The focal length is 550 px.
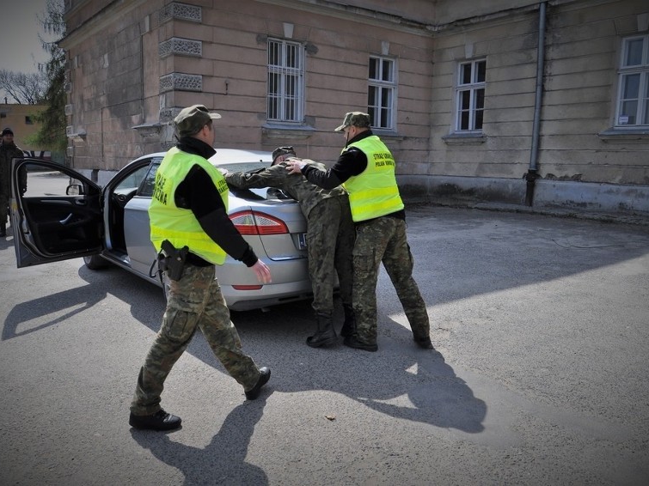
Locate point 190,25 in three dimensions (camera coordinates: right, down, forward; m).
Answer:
(-2.79, -4.53, 11.44)

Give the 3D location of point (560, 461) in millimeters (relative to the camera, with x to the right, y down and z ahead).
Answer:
(1199, 1114, 2815)

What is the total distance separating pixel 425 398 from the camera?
3.52 metres

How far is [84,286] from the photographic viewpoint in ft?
20.8

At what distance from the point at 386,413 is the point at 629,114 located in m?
11.5

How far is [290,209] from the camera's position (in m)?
4.58

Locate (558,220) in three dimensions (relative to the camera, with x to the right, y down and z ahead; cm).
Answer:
(510, -50, 1205)

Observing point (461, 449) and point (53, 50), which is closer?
point (461, 449)

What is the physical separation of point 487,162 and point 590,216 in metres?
3.50

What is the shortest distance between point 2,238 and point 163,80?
4.60m

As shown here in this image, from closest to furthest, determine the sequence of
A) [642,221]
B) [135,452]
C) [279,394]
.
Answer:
1. [135,452]
2. [279,394]
3. [642,221]

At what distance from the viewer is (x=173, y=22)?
1128 cm

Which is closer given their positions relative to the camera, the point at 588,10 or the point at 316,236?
the point at 316,236

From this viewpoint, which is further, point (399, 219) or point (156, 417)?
point (399, 219)

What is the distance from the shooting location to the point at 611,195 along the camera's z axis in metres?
12.3

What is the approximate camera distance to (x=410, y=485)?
8.54 ft

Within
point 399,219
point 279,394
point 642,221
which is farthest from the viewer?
point 642,221

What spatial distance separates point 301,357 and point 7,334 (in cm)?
261

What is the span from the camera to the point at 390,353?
14.2ft

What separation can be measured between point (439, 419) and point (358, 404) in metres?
0.50

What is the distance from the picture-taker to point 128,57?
537 inches

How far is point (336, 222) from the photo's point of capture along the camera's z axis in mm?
4477

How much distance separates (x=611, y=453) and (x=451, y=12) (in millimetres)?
14777
